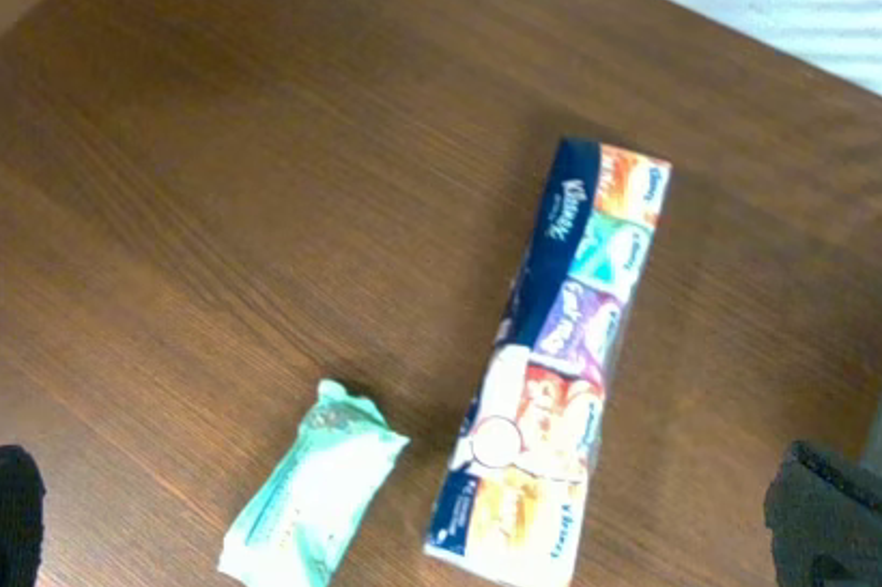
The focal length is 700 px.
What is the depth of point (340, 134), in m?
0.528
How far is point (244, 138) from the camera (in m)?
0.527
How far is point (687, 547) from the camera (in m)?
0.397
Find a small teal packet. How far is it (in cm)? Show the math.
Location: (315, 493)
Endpoints: (269, 478), (358, 526)
Apparent size = sqrt((358 - 269)**2 + (526 - 478)**2) = 101 px
Physical size ~ 5.7 cm
Depth = focal length * physical size / apparent size = 700 * 5.7 / 101 = 39.5 cm
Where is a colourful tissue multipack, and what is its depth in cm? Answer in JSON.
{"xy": [556, 377], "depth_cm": 37.9}
